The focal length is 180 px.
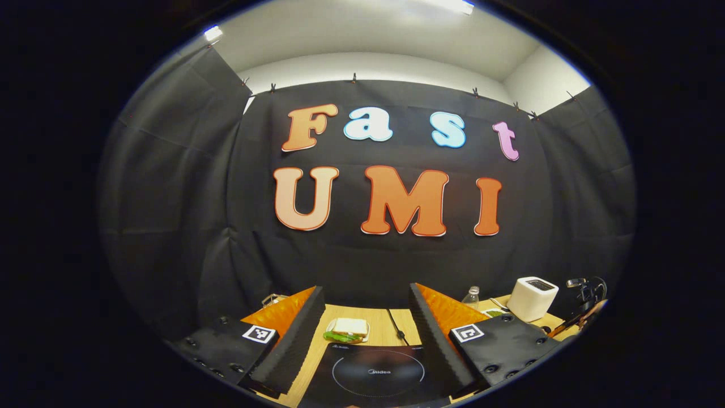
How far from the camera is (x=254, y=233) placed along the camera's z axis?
2.386 feet

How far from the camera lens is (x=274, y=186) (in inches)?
29.47

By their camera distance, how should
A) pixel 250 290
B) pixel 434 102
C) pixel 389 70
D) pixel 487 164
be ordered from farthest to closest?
pixel 389 70
pixel 434 102
pixel 487 164
pixel 250 290

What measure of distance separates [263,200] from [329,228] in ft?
1.15

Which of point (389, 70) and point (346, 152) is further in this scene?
point (389, 70)

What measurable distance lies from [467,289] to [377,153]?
0.83 meters

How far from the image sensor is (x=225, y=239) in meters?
0.62

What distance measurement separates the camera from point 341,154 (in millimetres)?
757

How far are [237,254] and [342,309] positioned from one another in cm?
53.6

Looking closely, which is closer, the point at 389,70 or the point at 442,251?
the point at 442,251

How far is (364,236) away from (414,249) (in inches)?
8.54

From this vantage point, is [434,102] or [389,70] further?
[389,70]

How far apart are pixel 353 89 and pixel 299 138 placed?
499 mm

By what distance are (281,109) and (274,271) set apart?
3.383ft

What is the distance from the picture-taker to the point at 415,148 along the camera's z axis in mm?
742

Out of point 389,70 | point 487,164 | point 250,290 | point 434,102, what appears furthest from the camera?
point 389,70

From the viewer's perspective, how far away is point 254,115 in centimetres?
84.3

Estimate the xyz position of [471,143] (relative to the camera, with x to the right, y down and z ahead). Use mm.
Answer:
(548, -351, 730)

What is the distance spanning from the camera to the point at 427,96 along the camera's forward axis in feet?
2.69

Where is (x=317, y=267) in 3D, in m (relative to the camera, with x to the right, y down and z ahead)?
(-0.194, 0.307, 0.716)

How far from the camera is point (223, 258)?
0.57 metres

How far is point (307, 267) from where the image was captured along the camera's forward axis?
719 millimetres

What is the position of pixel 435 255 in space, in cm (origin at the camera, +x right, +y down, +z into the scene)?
(30.7, 24.0, 68.6)
